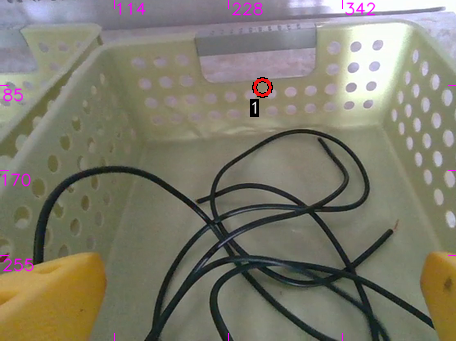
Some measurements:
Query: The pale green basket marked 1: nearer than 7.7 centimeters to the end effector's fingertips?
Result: no
